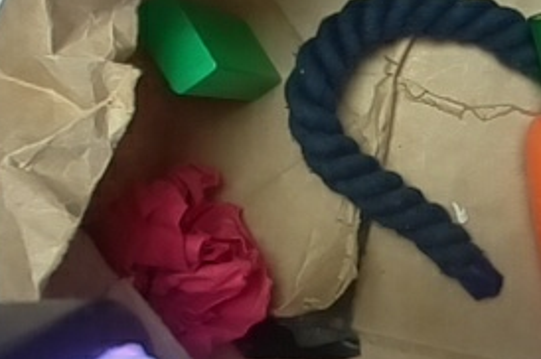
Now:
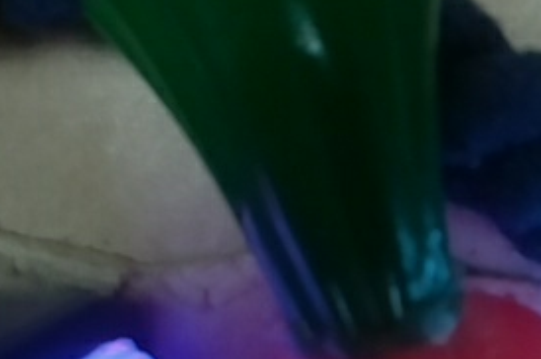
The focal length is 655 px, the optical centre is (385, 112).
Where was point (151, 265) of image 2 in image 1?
[471, 106]
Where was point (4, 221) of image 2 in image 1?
[430, 91]
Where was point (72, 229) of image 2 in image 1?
[449, 95]
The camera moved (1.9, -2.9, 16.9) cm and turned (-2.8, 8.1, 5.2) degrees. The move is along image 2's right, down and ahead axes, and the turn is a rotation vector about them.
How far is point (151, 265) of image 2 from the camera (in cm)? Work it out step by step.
Same point in image 1: (471, 106)
Lens distortion: small
Corrected for the turn = (471, 106) rotated by (2.8, -8.1, -5.2) degrees = (376, 71)
Disparity in x = 376 - 151 = 225 px
Pixels from centre = 376 - 385 = -9 px
Depth = (focal length * move right - pixels from centre * move ahead) / disparity = (655 * 1.9 - (-9) * 16.9) / 225 = (1244.5 - (-152.1)) / 225 = 1396.6 / 225 = 6.2 cm
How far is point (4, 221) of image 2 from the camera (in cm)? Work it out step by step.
Same point in image 1: (430, 91)
Lens distortion: too large to triangulate
Estimated depth ~ 6.1 cm
